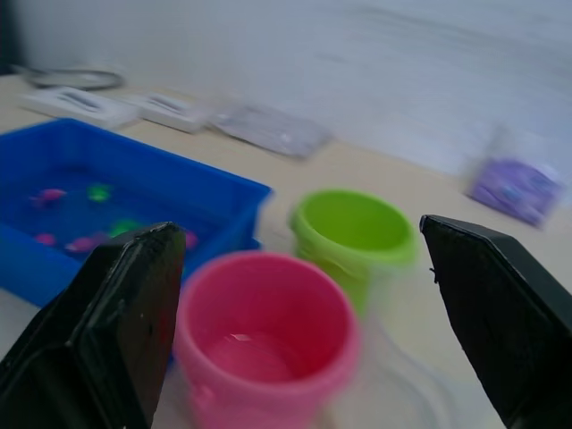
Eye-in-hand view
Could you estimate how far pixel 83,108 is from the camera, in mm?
617 mm
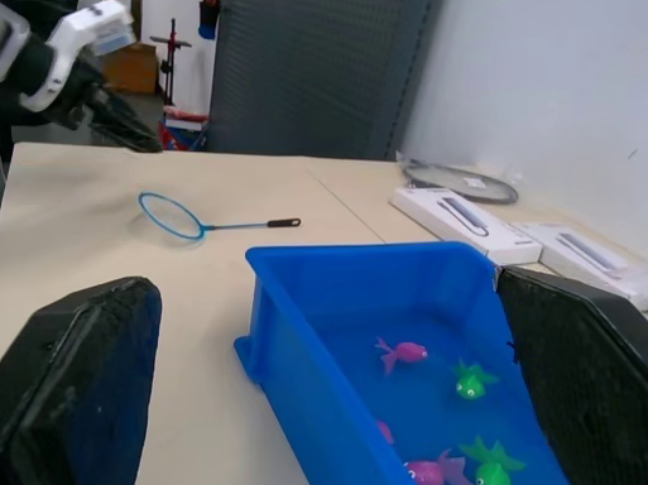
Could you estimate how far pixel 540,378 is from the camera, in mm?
83 mm
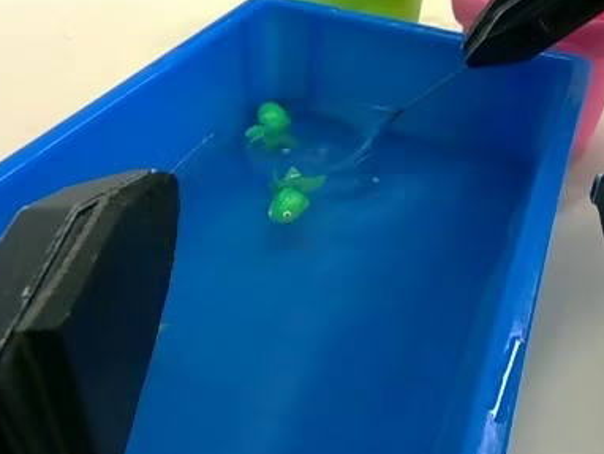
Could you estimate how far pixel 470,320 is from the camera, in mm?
246 mm
